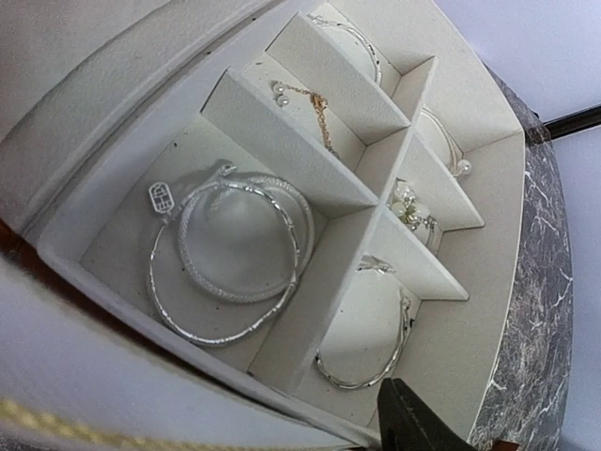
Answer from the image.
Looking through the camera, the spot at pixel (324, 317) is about 4.3 inches away.
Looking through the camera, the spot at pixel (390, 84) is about 7.9 inches away.
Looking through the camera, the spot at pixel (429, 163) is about 6.3 inches away.
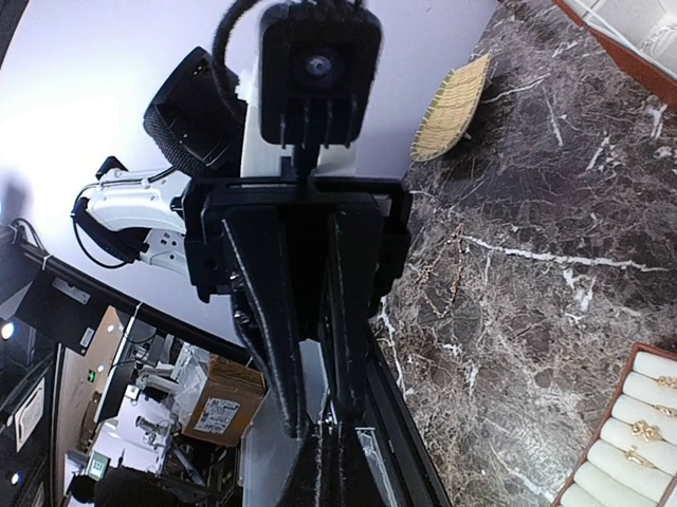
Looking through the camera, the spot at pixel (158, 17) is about 21.6 inches away.
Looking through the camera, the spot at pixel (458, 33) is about 25.3 inches away.
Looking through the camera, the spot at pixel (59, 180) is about 24.2 inches away.
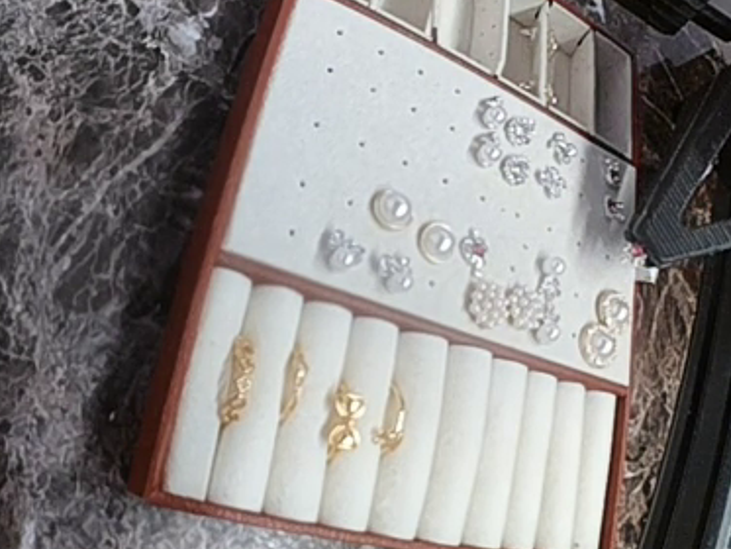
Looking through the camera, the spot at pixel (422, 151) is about 7.7 inches away.
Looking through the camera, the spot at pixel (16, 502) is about 5.6 inches away.
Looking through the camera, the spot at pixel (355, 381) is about 6.7 inches away.
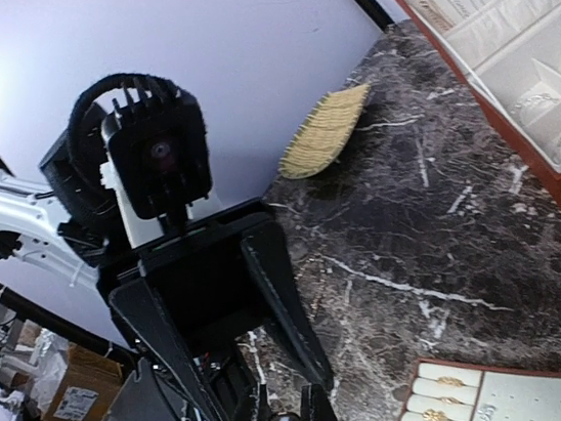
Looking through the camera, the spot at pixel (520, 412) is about 6.6 inches away.
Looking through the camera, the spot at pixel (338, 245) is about 17.7 inches away.
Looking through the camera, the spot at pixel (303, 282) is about 18.2 inches away.
